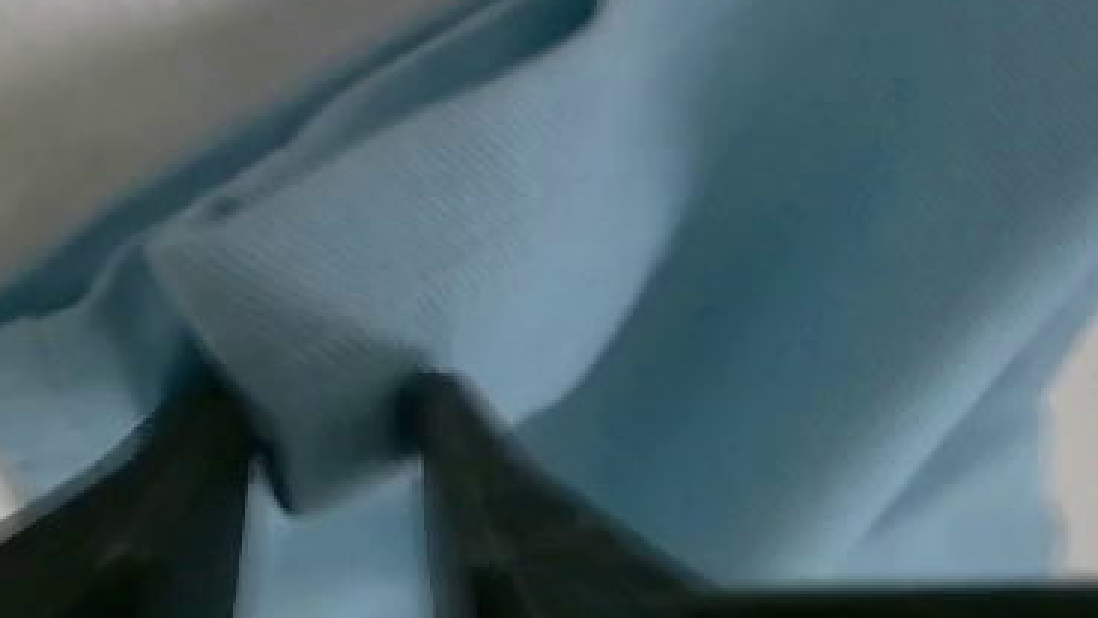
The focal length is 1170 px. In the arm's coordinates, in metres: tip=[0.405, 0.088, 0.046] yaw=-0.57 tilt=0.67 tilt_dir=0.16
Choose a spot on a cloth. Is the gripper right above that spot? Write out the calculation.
Cloth: pixel (759, 186)
Going straight down, the gripper lands at: (332, 388)
Error right in the image ~ 0.083 m
Error up in the image ~ 0.007 m
Image right, in the arm's axes = (cos(yaw), sin(yaw)) = (cos(-0.57), sin(-0.57)) = (0.842, -0.540)
Image up, in the arm's axes = (-sin(yaw), cos(yaw)) = (0.540, 0.842)
Move = error right * image right + error up * image up = 0.083 * (0.842, -0.540) + 0.007 * (0.540, 0.842) = (0.074, -0.039) m
Target = tip + move = (0.405, 0.088) + (0.074, -0.039) = (0.479, 0.049) m
Length of the move = sqrt(0.074**2 + (-0.039)**2) = 0.084 m
Lined up (within 0.02 m)? 0.084 >= 0.02, so no
